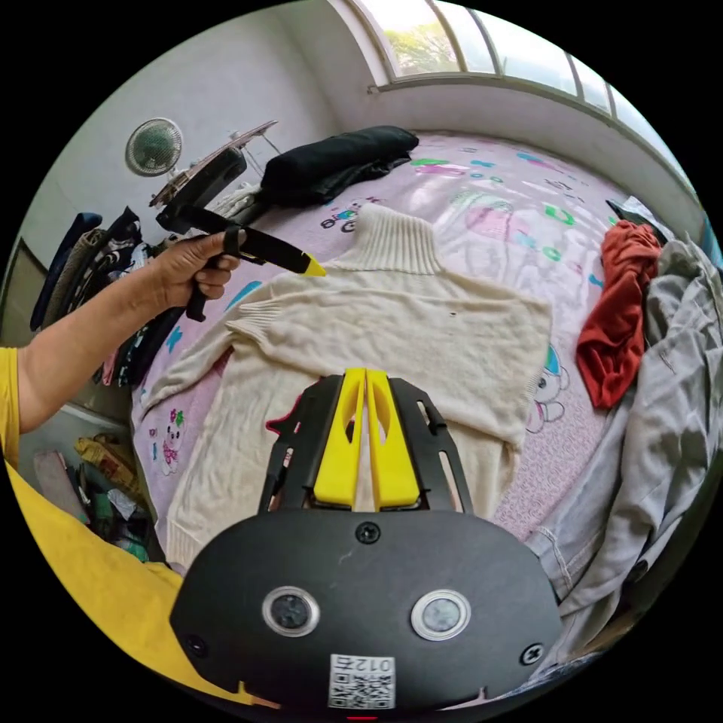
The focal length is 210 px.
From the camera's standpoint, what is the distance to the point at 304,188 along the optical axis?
0.491 m

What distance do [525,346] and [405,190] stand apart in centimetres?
51.0

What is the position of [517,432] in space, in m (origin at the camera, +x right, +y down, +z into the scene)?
(0.151, 0.064, 0.166)

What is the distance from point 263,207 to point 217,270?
0.770 meters

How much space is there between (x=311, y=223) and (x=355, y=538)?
2.037 feet

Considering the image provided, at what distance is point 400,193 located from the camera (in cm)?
43.8

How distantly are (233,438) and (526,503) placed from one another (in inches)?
14.16

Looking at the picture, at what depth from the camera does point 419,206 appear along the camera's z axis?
0.386m

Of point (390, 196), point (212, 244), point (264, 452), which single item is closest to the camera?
point (212, 244)

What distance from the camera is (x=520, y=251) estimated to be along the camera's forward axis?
26.9cm

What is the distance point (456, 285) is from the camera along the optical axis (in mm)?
263

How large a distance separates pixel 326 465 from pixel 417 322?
0.219 meters

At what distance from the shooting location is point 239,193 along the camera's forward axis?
2.013ft

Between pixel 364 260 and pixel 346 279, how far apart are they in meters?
0.044

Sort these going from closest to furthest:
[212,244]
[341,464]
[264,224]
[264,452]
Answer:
[341,464]
[212,244]
[264,452]
[264,224]

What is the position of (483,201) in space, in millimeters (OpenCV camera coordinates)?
(282, -381, 349)

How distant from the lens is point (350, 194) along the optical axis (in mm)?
505

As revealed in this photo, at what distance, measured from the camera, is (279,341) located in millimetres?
294

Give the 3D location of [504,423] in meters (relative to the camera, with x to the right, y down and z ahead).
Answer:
(0.139, 0.055, 0.174)

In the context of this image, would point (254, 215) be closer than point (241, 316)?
No

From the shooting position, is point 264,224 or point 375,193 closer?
point 375,193

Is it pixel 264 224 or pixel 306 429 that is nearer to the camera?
pixel 306 429

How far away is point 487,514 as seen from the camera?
0.508 feet
